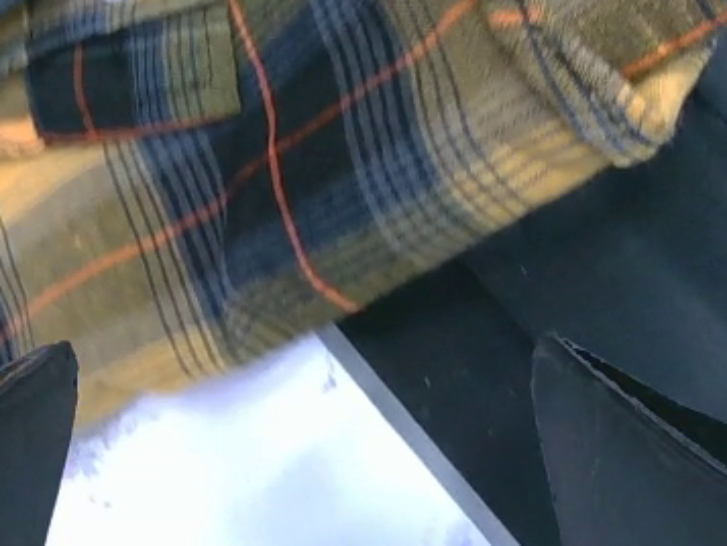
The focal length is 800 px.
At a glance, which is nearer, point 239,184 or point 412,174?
point 412,174

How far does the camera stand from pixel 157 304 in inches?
7.59

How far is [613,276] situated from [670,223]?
16mm

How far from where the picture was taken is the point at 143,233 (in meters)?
0.194

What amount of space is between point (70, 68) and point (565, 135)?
12.4cm

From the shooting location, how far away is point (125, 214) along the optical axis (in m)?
0.196

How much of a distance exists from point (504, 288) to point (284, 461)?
7.1 cm

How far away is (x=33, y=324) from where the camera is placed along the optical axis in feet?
0.663

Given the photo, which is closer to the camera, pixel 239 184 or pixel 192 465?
pixel 239 184

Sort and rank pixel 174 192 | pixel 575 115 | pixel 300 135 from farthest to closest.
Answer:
pixel 174 192
pixel 300 135
pixel 575 115

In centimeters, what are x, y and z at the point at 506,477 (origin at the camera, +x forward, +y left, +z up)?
(18.9, -3.3, -4.8)

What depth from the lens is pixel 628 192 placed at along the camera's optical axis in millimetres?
173

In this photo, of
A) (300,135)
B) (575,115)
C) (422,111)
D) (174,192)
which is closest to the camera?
(575,115)

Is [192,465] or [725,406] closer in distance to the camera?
[725,406]

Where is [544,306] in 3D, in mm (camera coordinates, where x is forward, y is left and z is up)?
(181, -40, -7)

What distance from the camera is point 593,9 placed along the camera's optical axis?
0.431ft

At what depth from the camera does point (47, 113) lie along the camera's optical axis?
19.5cm

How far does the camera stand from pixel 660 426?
0.341 feet

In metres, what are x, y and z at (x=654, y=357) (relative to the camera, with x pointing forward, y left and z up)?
(0.176, -0.063, -0.018)

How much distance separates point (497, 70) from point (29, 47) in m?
0.119

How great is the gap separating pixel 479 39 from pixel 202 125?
0.081m

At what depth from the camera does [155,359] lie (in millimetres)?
194

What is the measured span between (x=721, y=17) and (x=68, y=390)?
127mm
